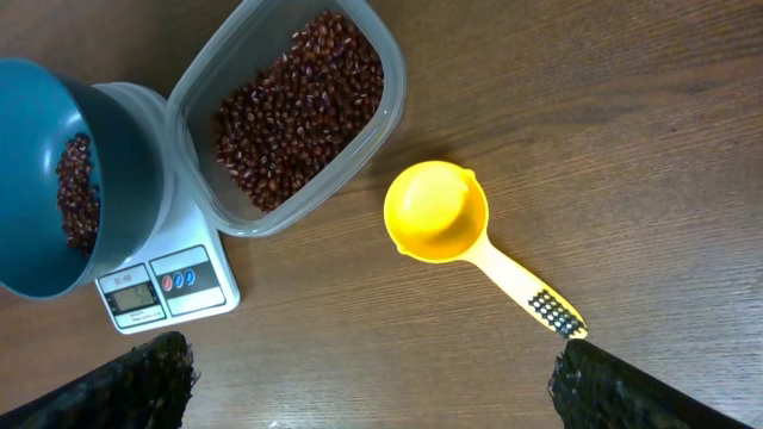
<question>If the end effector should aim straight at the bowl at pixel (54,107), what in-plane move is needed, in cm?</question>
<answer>left by 26.6 cm, up by 2.0 cm</answer>
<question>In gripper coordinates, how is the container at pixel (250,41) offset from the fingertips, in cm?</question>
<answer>left by 8.2 cm, up by 7.0 cm, forward by 19.5 cm</answer>
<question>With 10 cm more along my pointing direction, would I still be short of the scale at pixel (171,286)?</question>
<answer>yes</answer>
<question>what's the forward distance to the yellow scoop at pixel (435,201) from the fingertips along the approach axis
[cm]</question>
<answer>16.3 cm</answer>
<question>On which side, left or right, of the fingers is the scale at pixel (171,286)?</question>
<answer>left</answer>
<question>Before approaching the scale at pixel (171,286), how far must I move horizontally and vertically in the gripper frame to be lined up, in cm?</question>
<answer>left by 18.6 cm, down by 13.0 cm</answer>
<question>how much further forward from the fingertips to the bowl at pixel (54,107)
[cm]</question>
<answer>24.7 cm</answer>
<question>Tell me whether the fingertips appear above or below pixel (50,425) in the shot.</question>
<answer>above</answer>
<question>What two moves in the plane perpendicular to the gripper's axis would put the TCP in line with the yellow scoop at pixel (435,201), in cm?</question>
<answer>right by 3.7 cm, down by 2.7 cm</answer>
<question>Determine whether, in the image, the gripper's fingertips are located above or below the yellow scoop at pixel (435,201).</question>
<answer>below</answer>
